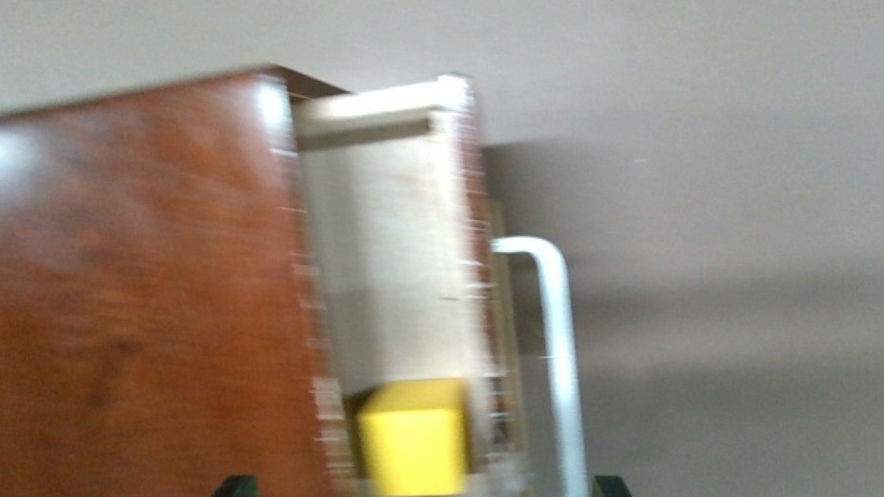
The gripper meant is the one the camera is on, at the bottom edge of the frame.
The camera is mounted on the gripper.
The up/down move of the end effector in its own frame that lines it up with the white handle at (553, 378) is 0.048 meters down.
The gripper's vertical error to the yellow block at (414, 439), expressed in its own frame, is 0.036 meters down.
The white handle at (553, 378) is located 0.310 meters from the end effector's fingertips.
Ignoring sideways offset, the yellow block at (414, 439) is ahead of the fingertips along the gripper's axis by 0.132 meters.
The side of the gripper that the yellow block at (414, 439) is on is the left.
